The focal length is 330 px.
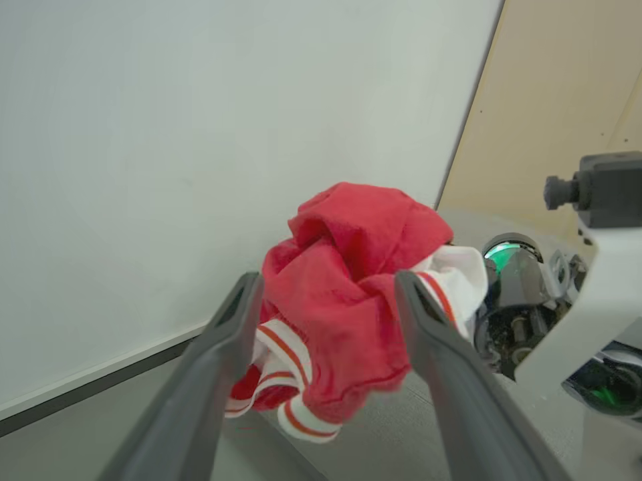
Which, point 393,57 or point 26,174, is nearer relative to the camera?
point 26,174

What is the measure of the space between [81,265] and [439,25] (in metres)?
1.300

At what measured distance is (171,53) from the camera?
1.806 ft

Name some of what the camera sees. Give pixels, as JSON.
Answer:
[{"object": "cloth", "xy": [348, 286]}]

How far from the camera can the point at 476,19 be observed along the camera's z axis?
4.445 feet

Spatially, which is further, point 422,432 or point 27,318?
point 27,318

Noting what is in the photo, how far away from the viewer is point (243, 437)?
25.70 inches

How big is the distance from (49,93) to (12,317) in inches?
13.91

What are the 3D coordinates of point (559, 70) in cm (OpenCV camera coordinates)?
(94.1, -67.4, 126.9)

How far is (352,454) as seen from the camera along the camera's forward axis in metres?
0.442

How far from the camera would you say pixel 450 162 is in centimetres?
171.7

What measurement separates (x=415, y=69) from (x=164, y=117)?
90.4 cm

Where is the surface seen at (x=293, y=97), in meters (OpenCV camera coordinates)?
(-0.064, -0.338, 0.783)

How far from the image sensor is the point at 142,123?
55.5 centimetres

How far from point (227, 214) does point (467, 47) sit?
128.4cm

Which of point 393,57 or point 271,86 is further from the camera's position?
point 393,57

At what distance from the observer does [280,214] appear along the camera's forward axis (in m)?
0.884

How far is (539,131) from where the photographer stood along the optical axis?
1352mm
